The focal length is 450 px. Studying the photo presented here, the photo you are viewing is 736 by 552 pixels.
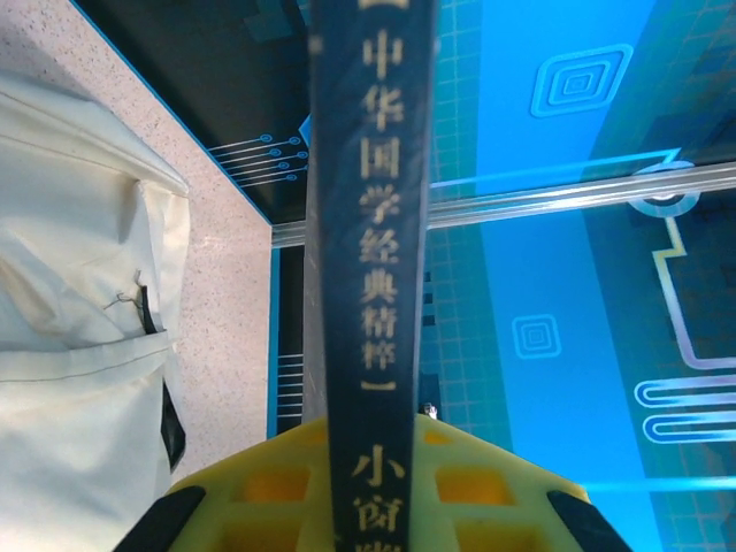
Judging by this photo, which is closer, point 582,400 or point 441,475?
point 441,475

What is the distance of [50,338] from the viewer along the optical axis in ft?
1.007

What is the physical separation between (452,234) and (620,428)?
0.440 meters

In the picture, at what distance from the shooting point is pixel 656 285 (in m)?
0.770

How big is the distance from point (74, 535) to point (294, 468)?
1.047 feet

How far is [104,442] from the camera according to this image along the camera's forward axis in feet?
1.140

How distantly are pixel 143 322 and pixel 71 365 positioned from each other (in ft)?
0.325

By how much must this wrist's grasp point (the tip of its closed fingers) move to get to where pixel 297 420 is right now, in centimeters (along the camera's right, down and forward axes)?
(-13.1, 23.1, 72.6)

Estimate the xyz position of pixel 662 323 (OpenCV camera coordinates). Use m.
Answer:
(0.498, 0.082, 0.748)

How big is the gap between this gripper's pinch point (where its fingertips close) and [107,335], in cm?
33.6

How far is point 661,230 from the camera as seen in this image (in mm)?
797

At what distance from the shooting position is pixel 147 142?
0.523m

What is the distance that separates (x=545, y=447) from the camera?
72.5 cm

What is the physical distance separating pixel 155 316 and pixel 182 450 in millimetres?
152

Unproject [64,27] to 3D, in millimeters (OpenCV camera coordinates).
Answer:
(-286, -234, 418)

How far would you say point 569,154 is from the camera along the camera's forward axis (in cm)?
75.7

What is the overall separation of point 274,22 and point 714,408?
837mm

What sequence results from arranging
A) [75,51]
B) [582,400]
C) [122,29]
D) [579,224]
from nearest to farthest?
[75,51]
[122,29]
[582,400]
[579,224]

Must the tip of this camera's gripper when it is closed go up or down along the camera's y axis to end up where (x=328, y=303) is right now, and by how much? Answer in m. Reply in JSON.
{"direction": "up", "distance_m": 0.031}

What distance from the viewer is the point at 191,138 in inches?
24.61

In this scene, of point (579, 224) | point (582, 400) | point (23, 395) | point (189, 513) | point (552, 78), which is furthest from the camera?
point (579, 224)

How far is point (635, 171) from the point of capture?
2.678 ft

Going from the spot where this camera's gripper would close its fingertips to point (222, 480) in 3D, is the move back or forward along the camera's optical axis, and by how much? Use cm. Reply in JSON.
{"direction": "back", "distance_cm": 2.8}

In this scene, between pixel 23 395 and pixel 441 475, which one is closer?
pixel 441 475

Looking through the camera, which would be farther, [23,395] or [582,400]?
[582,400]

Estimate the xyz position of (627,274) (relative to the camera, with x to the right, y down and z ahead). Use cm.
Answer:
(45.9, -0.2, 78.6)

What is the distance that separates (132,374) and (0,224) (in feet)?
0.516
